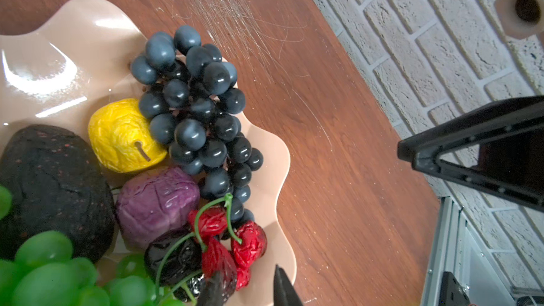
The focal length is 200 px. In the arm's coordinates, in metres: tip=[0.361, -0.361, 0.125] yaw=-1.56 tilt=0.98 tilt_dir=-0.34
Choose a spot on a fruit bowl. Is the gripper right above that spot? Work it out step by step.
Fruit bowl: at (43, 76)
Spot straight below the gripper: (191, 271)
Gap right in the image: about -0.125 m
Gap up in the image: about 0.115 m
Image right, in the arm's axes = (cos(yaw), sin(yaw)) = (cos(-1.56), sin(-1.56)) = (0.011, -1.000)
Image up, in the arm's axes = (-sin(yaw), cos(yaw)) = (1.000, 0.011)
Move = gap right * image right + gap up * image up = -0.125 * (0.011, -1.000) + 0.115 * (1.000, 0.011) = (0.114, 0.126) m
Target = tip + move = (0.361, -0.361) + (0.114, 0.126) = (0.475, -0.235) m
Length of the move = sqrt(0.114^2 + 0.126^2) = 0.170 m
Lined up (within 0.02 m)? 0.170 >= 0.02, so no
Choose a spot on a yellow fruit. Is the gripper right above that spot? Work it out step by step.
Yellow fruit: at (120, 134)
Spot straight below the gripper: (191, 271)
Gap right in the image: about -0.070 m
Gap up in the image: about 0.077 m
Image right, in the arm's axes = (cos(yaw), sin(yaw)) = (cos(-1.56), sin(-1.56)) = (0.011, -1.000)
Image up, in the arm's axes = (-sin(yaw), cos(yaw)) = (1.000, 0.011)
Move = gap right * image right + gap up * image up = -0.070 * (0.011, -1.000) + 0.077 * (1.000, 0.011) = (0.076, 0.071) m
Target = tip + move = (0.361, -0.361) + (0.076, 0.071) = (0.437, -0.290) m
Length of the move = sqrt(0.076^2 + 0.071^2) = 0.104 m
Lined up (within 0.02 m)? 0.104 >= 0.02, so no
